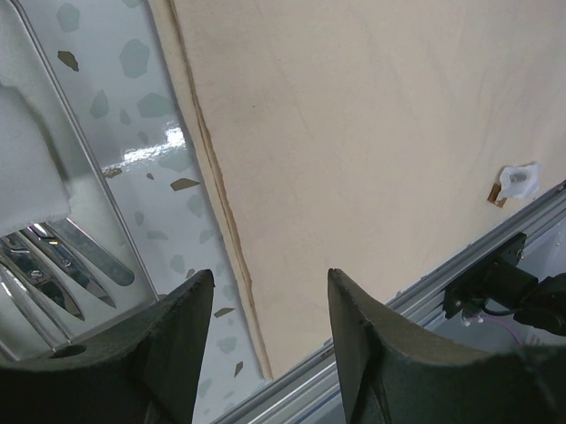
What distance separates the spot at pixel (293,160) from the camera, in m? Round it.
Approximately 0.26 m.
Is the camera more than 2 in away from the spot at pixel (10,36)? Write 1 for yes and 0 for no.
1
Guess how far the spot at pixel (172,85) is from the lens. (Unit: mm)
Approximately 200 mm.
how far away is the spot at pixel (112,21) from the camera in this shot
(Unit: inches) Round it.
Approximately 7 in.
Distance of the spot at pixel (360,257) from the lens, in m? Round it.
Approximately 0.36 m.
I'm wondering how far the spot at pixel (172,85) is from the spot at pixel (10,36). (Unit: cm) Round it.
Approximately 7 cm.
